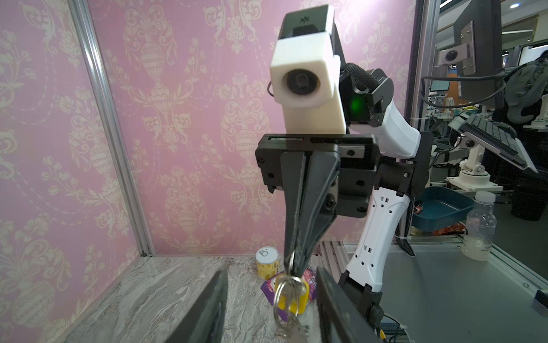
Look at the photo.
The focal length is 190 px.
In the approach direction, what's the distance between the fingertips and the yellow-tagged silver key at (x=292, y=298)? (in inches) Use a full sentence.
Depth-wise, along the approach, the yellow-tagged silver key at (x=292, y=298) lies in front of the fingers by 0.5 in.

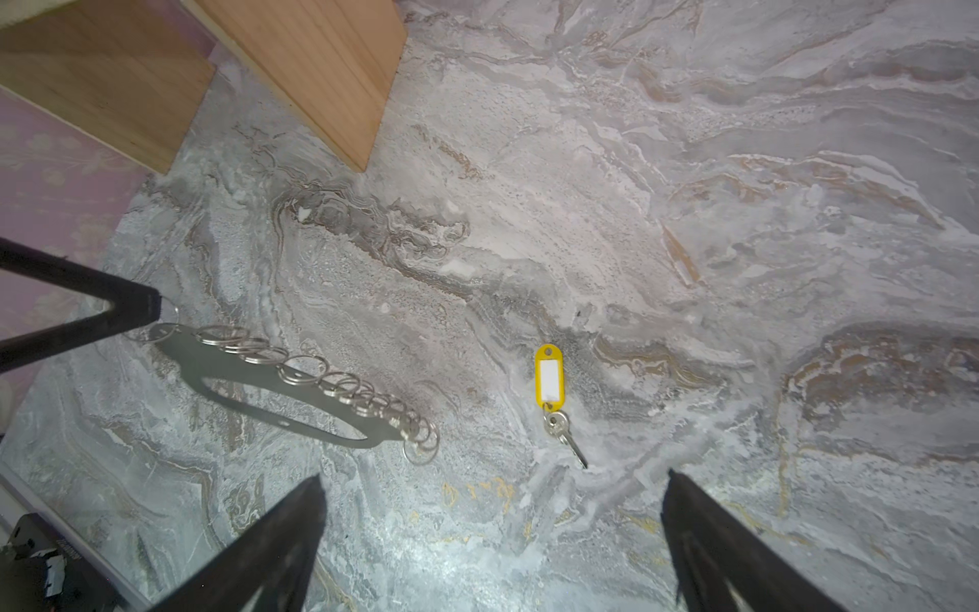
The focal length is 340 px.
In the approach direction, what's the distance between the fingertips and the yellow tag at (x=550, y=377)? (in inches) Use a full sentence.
Depth-wise, along the approach, the yellow tag at (x=550, y=377) lies in front of the fingers by 6.0 in.

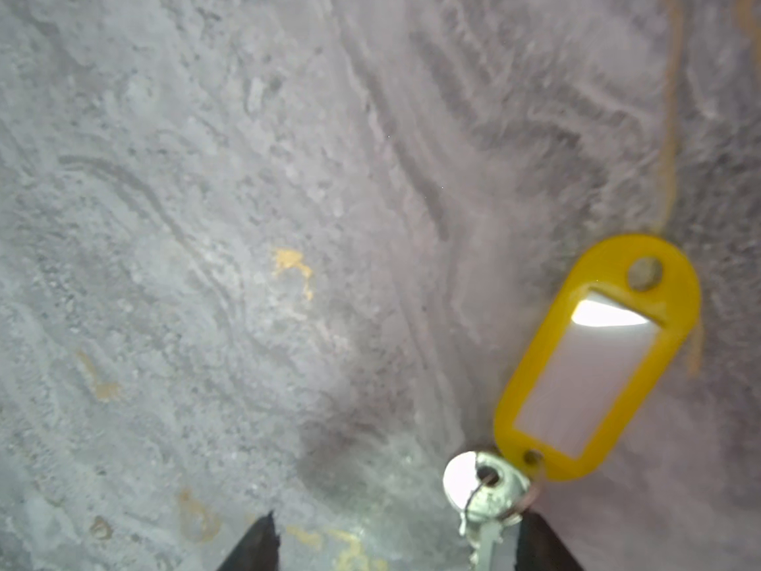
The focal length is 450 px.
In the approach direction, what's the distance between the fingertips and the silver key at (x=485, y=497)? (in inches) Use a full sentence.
Depth-wise, along the approach, the silver key at (x=485, y=497) lies in front of the fingers by 0.2 in.

